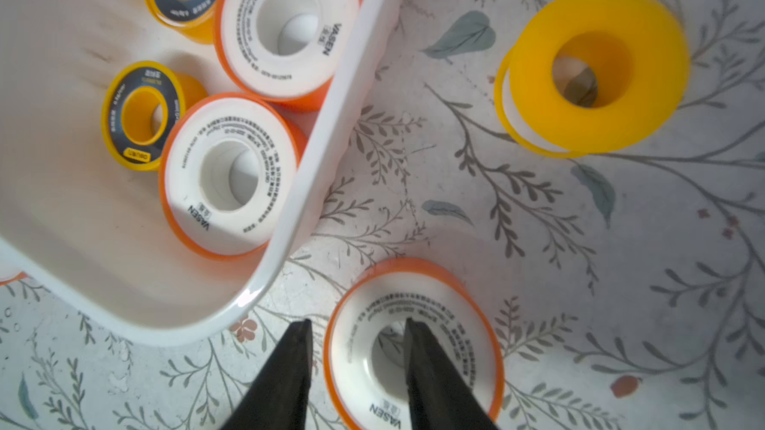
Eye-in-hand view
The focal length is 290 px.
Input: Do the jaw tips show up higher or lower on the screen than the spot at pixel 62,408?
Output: The jaw tips are higher in the photo.
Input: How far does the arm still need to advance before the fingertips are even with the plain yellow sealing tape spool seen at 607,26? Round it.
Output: Looks like 2 in.
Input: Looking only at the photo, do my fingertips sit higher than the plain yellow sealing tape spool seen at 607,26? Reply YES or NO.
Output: NO.
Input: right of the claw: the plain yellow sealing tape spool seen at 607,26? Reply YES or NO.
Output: YES
